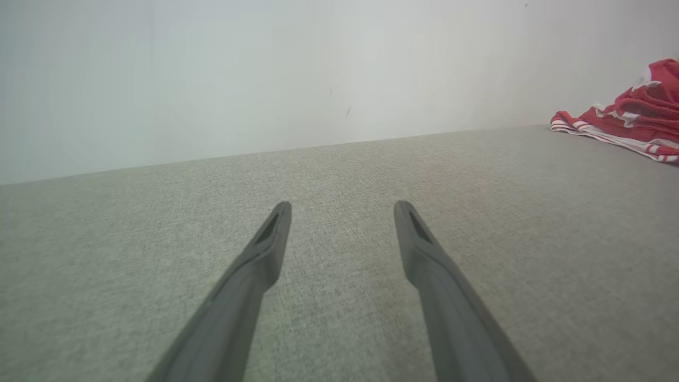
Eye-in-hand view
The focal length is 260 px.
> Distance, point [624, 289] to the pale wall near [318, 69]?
16.8 inches
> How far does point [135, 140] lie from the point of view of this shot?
14.5 inches
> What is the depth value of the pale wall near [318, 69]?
16.7 inches
